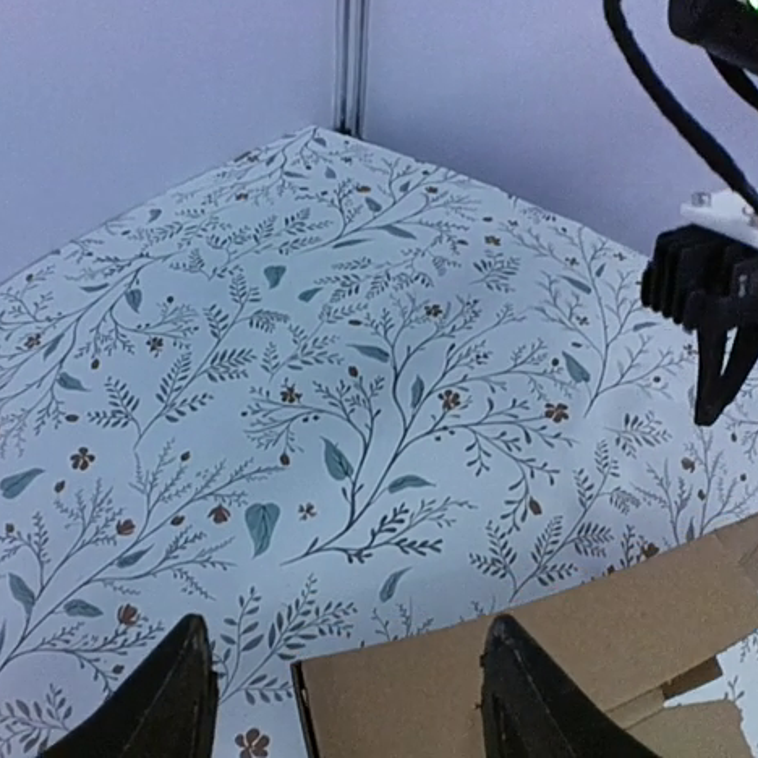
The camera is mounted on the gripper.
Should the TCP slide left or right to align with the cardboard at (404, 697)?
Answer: right
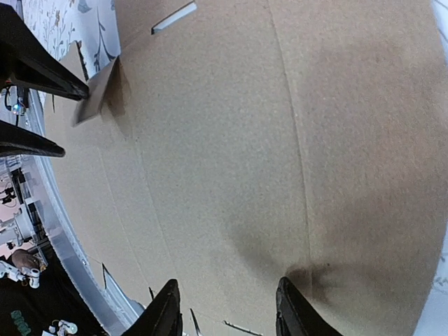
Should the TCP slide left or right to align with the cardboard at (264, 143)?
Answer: right
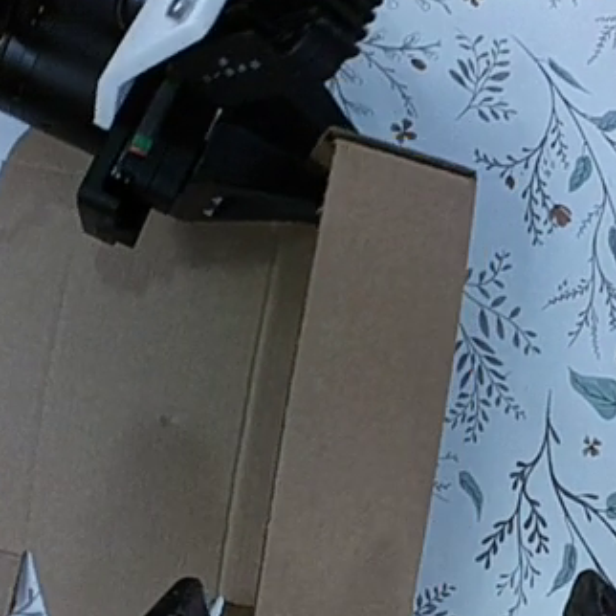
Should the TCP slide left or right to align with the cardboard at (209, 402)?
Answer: left
